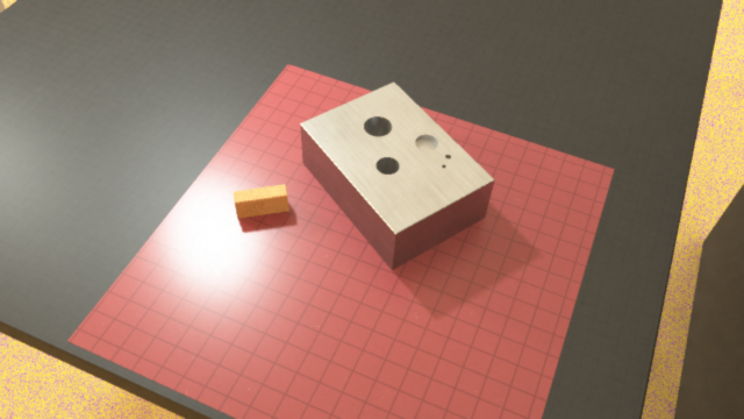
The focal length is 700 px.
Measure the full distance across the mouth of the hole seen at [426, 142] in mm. 24 mm
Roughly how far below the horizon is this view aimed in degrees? 52°
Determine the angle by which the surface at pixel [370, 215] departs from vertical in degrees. 0°
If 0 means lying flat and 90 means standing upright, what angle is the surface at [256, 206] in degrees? 89°
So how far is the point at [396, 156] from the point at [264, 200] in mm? 142 mm
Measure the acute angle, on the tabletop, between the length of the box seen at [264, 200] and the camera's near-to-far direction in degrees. 75°
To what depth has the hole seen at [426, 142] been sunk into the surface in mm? 6 mm
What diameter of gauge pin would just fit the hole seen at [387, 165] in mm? 24 mm
